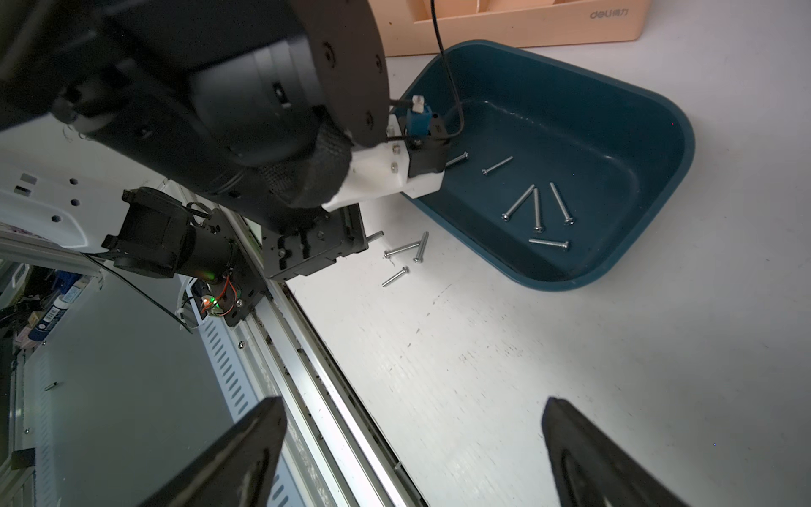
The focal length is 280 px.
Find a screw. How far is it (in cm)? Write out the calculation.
Position in the image: (530, 189)
Endpoints: (503, 219), (535, 186)
Apparent size = sqrt((535 - 503)**2 + (219 - 186)**2) = 46 px
Real size ~ 4.4 cm
Distance from the camera = focal length * real size / apparent size = 280 * 4.4 / 46 = 26.8 cm
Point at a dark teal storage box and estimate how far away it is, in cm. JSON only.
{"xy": [589, 132], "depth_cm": 27.0}
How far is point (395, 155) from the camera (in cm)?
18.5
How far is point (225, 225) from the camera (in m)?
0.438
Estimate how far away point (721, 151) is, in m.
0.235
